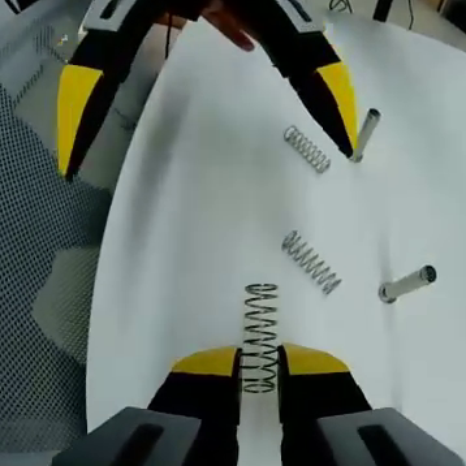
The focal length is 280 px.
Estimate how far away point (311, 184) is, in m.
0.232
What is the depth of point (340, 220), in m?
0.217
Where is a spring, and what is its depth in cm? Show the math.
Position in the image: (296, 245)
Endpoints: (287, 237), (335, 288)
Size in the image = sqrt((335 - 287)^2 + (288 - 237)^2) = 70 px
Actual size ≈ 5.3 cm
Distance from the camera = focal length * actual size / size in the image = 280 * 5.3 / 70 = 21.2 cm
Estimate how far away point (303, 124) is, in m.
0.263
